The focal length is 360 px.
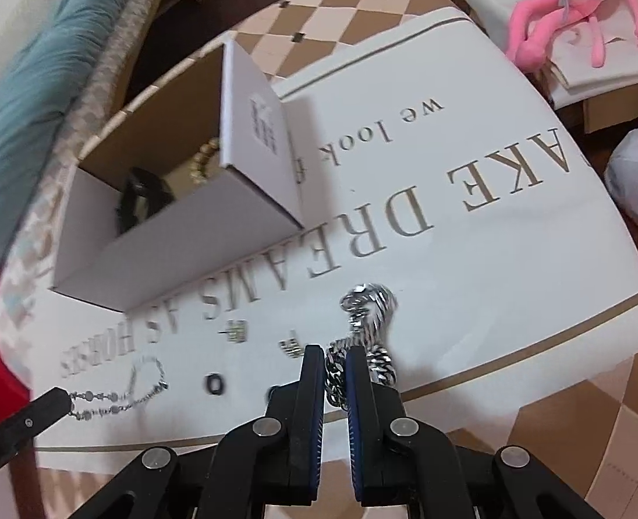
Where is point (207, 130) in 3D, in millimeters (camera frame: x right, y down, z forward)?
(-89, -102, 263)

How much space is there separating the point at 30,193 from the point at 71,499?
475 millimetres

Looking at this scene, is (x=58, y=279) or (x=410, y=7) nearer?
(x=58, y=279)

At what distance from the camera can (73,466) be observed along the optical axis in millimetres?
246

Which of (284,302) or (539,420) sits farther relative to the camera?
(284,302)

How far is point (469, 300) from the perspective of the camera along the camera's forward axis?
6.10 inches

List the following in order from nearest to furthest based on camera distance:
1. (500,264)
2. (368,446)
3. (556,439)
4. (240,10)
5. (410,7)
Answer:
(368,446), (556,439), (500,264), (410,7), (240,10)

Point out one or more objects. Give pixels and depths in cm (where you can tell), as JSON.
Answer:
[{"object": "chunky curb chain", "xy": [365, 334]}, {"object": "tablecloth", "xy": [510, 241], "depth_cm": 15.4}, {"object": "thin silver bracelet", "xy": [119, 402]}]

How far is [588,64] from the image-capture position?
385 mm

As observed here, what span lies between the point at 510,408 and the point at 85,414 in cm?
33.0

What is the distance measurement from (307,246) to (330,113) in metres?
0.097

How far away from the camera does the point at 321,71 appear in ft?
0.823

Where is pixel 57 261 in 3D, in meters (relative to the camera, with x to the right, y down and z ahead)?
(-0.195, 0.001, 0.216)

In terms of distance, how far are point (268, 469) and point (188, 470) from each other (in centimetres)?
1.7

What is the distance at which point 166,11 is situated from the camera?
1.717 m

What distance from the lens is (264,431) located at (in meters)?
0.072

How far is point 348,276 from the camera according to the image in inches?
7.34

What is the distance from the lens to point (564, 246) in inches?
5.55
